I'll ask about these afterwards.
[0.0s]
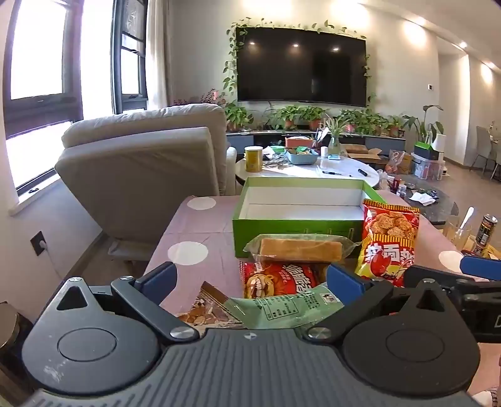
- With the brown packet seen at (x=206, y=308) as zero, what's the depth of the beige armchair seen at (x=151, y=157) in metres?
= 0.329
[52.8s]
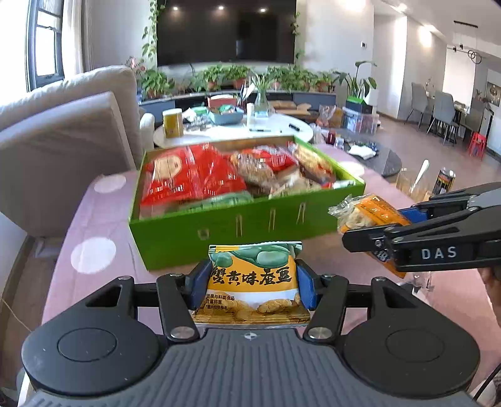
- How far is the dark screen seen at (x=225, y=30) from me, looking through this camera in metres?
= 1.949
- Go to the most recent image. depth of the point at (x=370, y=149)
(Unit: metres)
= 1.029
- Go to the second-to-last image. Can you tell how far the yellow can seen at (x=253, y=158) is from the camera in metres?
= 1.078
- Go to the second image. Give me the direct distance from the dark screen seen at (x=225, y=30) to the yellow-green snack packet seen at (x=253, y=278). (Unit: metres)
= 2.673
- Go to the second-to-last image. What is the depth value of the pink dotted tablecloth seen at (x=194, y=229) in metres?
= 0.448
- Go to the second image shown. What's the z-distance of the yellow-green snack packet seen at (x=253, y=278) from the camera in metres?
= 0.133
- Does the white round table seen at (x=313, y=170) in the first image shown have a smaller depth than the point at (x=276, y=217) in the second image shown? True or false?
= False
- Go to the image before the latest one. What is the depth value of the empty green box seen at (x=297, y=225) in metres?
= 0.326
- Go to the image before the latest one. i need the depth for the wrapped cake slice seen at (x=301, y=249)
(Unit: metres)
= 0.280
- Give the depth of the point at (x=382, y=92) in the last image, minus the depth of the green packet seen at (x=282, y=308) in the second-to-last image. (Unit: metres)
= 3.117
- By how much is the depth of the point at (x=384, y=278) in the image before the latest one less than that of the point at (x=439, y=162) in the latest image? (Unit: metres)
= 1.946
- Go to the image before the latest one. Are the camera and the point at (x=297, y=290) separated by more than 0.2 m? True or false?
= True
